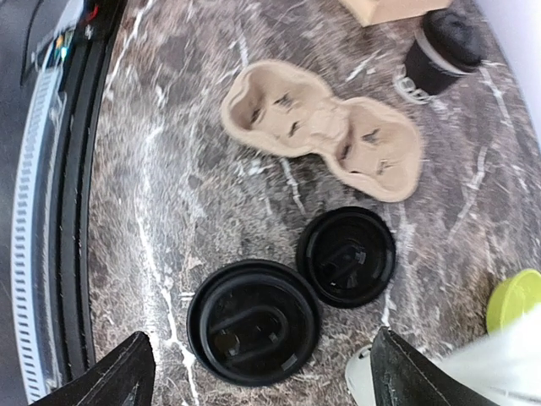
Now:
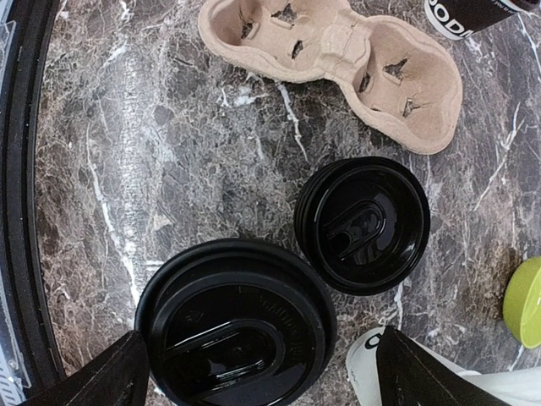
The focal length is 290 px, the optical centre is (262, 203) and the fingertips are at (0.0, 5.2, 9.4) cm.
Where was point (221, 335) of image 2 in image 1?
[245, 317]
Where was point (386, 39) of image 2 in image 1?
[361, 115]
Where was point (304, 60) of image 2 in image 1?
[298, 139]
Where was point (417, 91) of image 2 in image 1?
[388, 153]
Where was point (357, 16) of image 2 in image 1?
[337, 101]
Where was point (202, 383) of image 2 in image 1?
[232, 352]
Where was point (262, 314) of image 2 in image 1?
[270, 301]
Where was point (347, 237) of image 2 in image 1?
[334, 267]
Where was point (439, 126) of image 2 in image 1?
[405, 179]
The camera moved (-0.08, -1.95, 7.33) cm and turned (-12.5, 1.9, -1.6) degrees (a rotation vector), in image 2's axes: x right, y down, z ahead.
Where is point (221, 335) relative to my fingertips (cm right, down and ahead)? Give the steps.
In image 1: (245, 317)
Lens distortion: noticeable, but triangulation still works here
With the camera's turn undone = (245, 317) rotated by (12.5, -1.9, 1.6) degrees = (234, 248)
Disparity in y = 248 − 335 = -87 px
Pixels from centre = 248 − 203 = 45 px
Depth = (focal length × move down − pixels from centre × move ahead) / disparity = (290 × (-1.95) − 45 × 7.33) / (-87) = (-565.5 − 329.85) / (-87) = -895.35 / (-87) = 10.3 cm
Right of the camera ≈ -1.6 cm
Down from the camera ≈ 5.1 cm
Offset = (right, down, depth) − fingertips = (-1.6, 5.1, 10.3) − (0.0, 5.2, 9.4) = (-1.6, -0.1, 0.9) cm
Would the fingertips close on that exact spot? maybe
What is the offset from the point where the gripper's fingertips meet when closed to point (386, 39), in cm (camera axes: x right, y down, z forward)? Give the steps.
In image 1: (361, 115)
Lens distortion: too large to triangulate
Depth by eye ≈ 20.1 cm
Right of the camera ≈ 10.4 cm
Down from the camera ≈ -13.8 cm
Offset = (right, down, depth) − fingertips = (10.4, -13.8, 20.1) − (0.0, 5.2, 9.4) = (10.4, -19.0, 10.7) cm
Would the fingertips close on that exact spot? no
